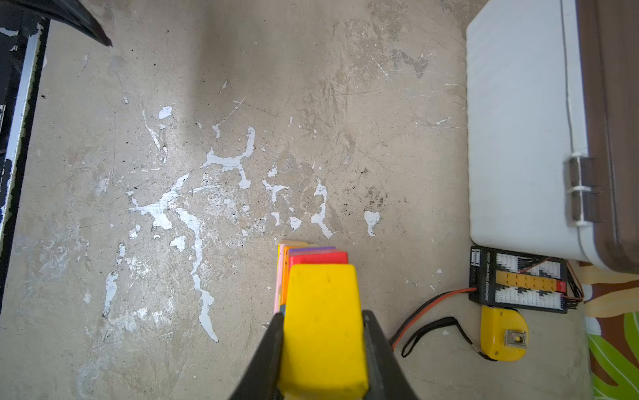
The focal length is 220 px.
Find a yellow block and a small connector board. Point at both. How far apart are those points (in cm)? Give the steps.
Yellow block: at (322, 368), depth ≈ 7.4 cm
Small connector board: at (516, 285), depth ≈ 28.6 cm
Offset in the image plane ≈ 25.6 cm
Depth offset = 28.6 − 7.4 = 21.2 cm
Total distance = √(offset in the image plane² + depth offset²) = √(25.6² + 21.2²) = 33.2 cm
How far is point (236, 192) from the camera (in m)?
0.264
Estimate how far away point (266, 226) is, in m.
0.265
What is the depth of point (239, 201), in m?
0.263
